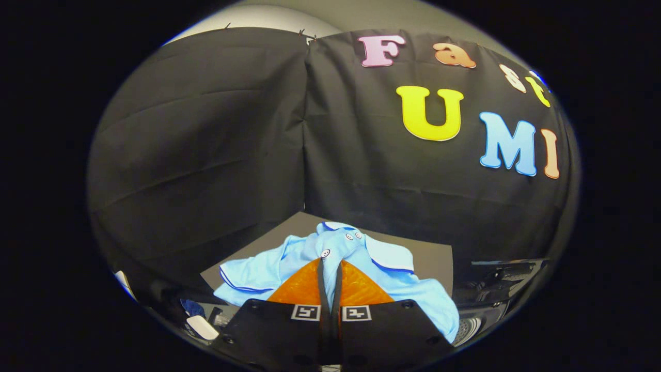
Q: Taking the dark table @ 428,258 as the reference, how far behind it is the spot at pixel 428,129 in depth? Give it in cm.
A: Around 37.4 centimetres, I think.
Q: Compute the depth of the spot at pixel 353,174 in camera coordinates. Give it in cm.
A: Looks like 83.9 centimetres.
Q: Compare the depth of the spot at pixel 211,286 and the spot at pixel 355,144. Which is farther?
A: The spot at pixel 355,144 is further away.
